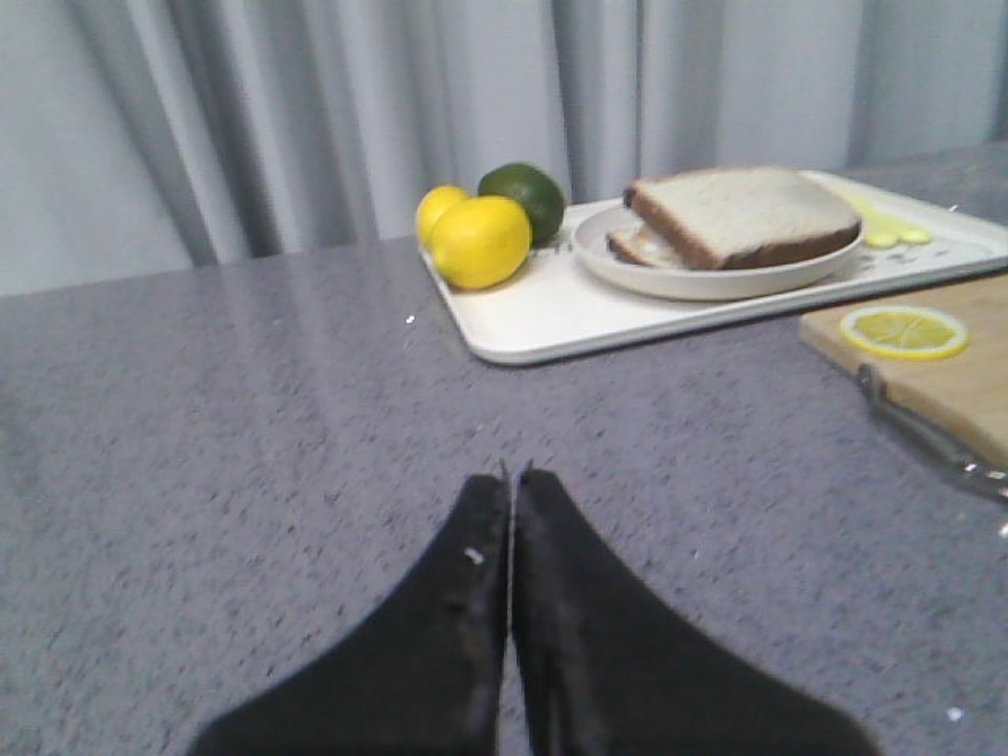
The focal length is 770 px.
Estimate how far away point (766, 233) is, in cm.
49.0
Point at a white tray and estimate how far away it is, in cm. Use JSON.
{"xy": [555, 311], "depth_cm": 50.9}
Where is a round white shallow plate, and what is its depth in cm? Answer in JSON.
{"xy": [655, 282], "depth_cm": 48.4}
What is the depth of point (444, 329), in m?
0.503
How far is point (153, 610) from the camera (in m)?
0.294
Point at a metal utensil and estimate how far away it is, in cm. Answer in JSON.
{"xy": [961, 463], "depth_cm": 31.1}
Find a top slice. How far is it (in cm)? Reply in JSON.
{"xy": [761, 216], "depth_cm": 50.9}
